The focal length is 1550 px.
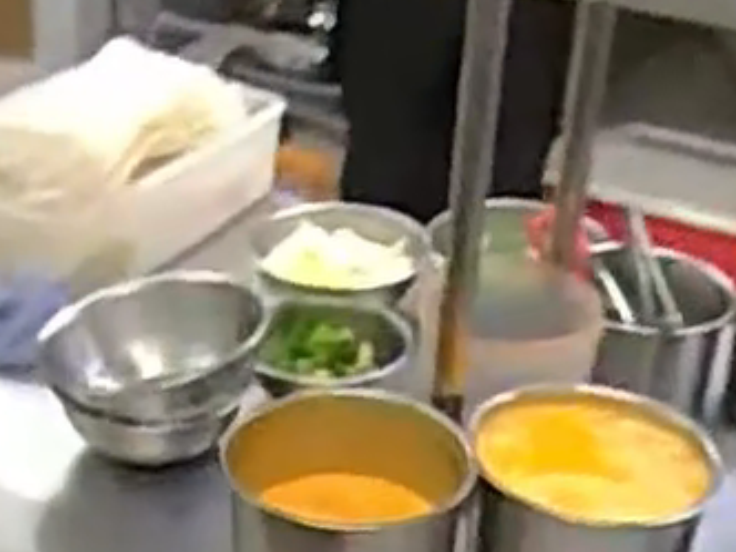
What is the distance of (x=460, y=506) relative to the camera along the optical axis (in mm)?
1125

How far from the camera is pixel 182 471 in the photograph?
4.164ft

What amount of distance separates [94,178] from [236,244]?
0.612ft

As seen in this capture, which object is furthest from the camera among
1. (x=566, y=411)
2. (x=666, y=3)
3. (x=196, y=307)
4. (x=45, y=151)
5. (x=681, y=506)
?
(x=45, y=151)

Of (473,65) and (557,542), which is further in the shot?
(473,65)

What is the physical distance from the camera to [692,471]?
113.9 cm

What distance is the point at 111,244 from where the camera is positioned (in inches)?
63.19

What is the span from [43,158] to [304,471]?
1.817 feet

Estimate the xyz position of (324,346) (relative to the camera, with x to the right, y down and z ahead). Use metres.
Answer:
(-0.040, 0.065, 1.425)

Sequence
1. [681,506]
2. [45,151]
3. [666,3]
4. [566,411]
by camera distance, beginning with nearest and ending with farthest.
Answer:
[666,3], [681,506], [566,411], [45,151]

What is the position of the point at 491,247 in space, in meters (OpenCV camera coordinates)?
(0.122, -0.028, 1.603)

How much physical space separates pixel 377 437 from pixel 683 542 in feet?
0.79

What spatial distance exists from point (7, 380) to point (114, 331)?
0.507ft

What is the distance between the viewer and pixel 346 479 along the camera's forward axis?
4.034 ft

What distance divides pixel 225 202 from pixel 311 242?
140mm

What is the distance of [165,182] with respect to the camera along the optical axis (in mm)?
1647

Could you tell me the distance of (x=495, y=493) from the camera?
3.676ft

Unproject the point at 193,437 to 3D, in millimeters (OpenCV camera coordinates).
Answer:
(-142, 133, 1260)

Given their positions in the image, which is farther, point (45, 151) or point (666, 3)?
point (45, 151)

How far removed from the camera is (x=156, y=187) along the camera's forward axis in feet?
5.44

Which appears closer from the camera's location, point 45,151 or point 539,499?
point 539,499

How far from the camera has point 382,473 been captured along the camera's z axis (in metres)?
1.23

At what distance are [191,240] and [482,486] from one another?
2.129 feet
